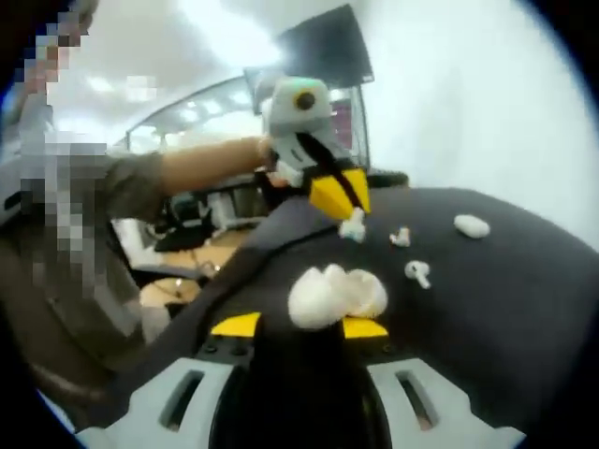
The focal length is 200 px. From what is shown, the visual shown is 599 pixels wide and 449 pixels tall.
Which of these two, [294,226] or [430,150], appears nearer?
[294,226]

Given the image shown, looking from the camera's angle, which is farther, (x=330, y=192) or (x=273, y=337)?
(x=330, y=192)

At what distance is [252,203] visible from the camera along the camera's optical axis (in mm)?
2600

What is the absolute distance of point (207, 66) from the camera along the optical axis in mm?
2119

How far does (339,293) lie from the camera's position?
9.4cm

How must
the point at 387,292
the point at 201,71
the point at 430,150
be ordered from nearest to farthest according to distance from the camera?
the point at 387,292, the point at 430,150, the point at 201,71

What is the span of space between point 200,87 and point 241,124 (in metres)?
1.038

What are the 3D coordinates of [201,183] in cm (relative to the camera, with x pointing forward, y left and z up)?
(29.8, 16.4, 7.0)

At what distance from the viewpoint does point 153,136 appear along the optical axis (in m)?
2.597

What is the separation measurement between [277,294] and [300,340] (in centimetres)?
5.6

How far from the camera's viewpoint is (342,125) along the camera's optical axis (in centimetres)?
67.0

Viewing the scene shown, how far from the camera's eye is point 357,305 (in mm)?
95

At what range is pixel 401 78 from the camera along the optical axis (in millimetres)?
902

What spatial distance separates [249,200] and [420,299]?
261.2 cm

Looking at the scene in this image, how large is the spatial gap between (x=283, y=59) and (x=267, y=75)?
29.03 inches

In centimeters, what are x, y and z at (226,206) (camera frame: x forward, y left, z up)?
(263.3, 101.6, 27.1)

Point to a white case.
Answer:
[472, 225]

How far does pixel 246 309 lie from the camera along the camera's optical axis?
0.474 ft

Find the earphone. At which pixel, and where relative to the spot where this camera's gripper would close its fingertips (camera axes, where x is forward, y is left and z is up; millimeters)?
[353,224], offset (27, -31, 56)
